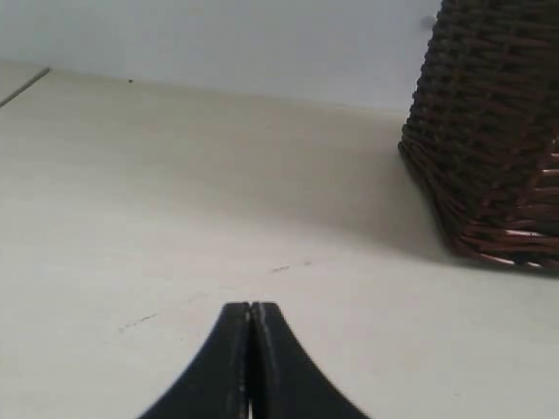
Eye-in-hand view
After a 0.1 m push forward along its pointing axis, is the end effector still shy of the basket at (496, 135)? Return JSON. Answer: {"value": true}
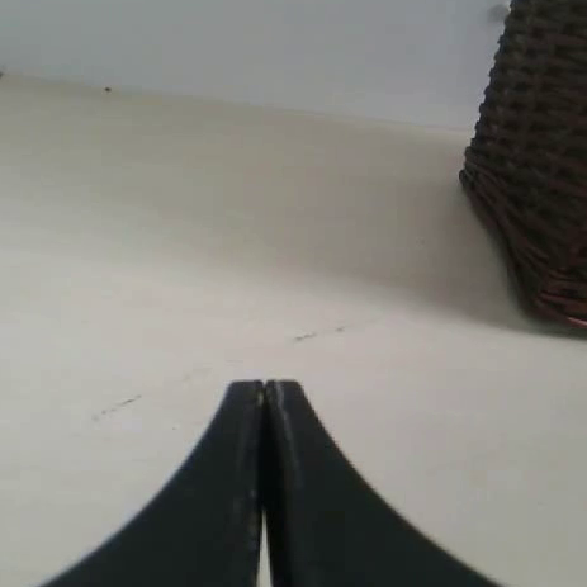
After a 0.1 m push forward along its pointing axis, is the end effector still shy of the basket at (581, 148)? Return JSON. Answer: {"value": true}
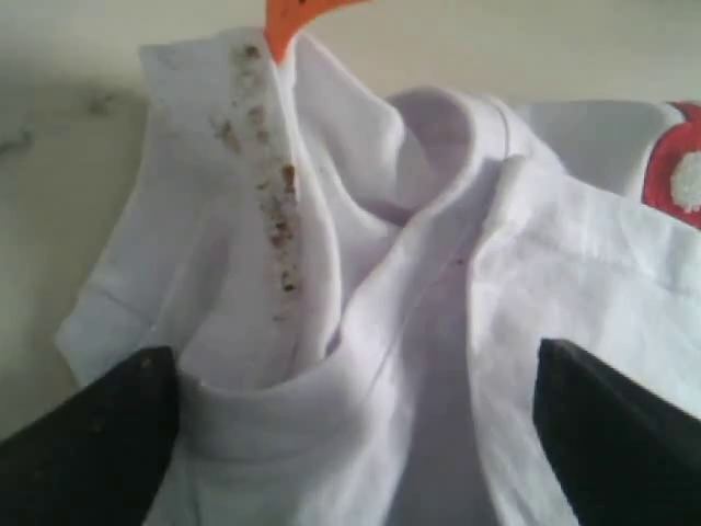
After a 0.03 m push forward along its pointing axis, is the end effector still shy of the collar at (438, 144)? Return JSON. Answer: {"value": true}
